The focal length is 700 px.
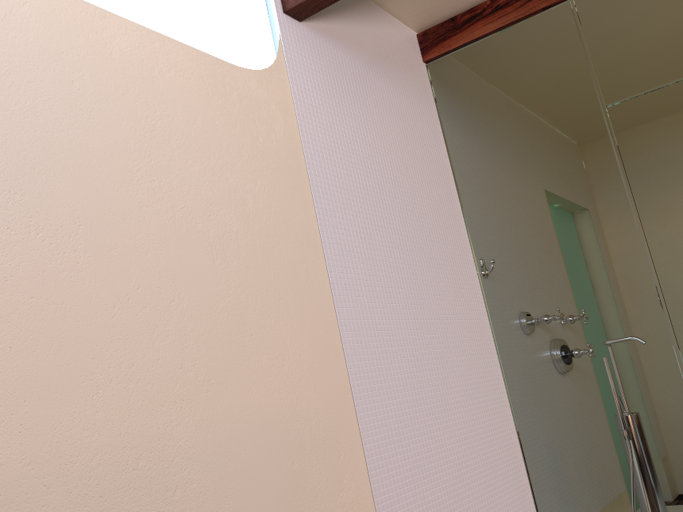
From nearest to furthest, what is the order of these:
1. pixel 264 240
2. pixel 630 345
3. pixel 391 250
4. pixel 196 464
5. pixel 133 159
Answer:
pixel 196 464 → pixel 133 159 → pixel 264 240 → pixel 391 250 → pixel 630 345

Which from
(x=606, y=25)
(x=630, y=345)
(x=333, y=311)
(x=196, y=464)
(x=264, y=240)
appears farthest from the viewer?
(x=606, y=25)

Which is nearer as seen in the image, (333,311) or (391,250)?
(333,311)

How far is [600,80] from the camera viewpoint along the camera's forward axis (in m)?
2.72

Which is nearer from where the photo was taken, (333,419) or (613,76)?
(333,419)

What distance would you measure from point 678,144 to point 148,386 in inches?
81.1

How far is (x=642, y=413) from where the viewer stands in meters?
2.51

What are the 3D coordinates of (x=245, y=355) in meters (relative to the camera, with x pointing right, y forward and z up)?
(-0.23, 1.66, -0.23)

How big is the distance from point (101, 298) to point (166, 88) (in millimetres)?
608

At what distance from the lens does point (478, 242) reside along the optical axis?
2932mm

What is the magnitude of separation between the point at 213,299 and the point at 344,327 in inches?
19.9

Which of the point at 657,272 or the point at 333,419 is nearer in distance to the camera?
the point at 333,419

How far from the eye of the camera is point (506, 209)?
288 centimetres

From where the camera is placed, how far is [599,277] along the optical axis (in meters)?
2.63

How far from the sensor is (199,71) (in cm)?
187

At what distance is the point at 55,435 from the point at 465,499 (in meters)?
1.50

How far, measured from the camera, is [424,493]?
2.11 metres

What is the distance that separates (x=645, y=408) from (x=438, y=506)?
2.95 ft

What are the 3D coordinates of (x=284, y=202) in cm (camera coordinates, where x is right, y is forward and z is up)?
(-16, 198, 15)

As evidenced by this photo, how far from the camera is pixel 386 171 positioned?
8.33ft

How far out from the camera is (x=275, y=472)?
163cm

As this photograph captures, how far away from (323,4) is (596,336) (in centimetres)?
154

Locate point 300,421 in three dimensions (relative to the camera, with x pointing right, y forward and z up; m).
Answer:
(-0.10, 1.76, -0.41)
